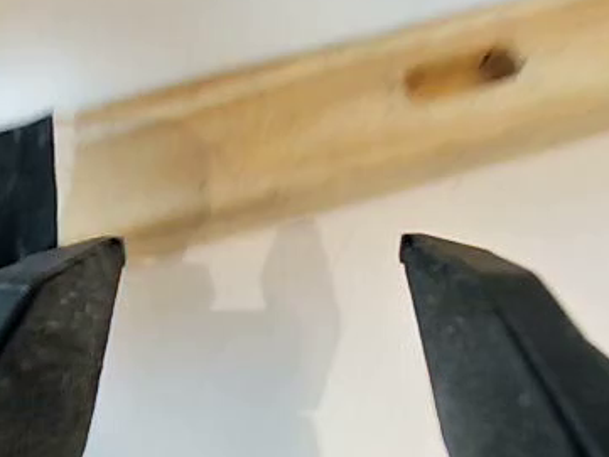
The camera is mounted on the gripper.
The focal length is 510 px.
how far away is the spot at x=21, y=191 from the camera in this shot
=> 13.8 centimeters.
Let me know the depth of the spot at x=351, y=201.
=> 14.3 centimeters.
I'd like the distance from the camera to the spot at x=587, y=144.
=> 15.3 centimeters.
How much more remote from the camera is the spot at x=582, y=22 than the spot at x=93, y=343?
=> 5.2 centimeters.
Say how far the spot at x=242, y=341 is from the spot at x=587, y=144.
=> 11.5 centimeters.
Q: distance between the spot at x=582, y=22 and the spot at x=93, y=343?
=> 14.4 centimeters.
